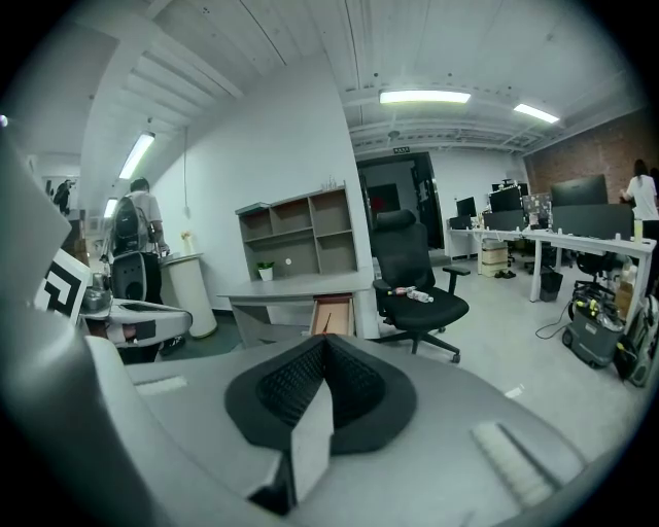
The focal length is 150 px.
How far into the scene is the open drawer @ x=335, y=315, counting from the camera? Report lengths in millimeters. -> 769 mm
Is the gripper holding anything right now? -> No, nothing that I can see
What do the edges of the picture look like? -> The edges are dark and curved, as in a fisheye lens view.
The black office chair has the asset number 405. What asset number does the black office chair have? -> 405
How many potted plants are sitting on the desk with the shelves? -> One
